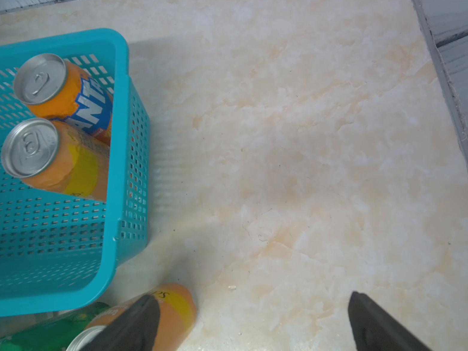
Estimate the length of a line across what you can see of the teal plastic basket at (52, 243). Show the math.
True span ≈ 26.5 cm
Edges: (60, 35), (60, 309)
Apparent span = 309 - 35 = 274 px
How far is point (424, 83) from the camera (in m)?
0.284
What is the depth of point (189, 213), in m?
0.273
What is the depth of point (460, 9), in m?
0.300
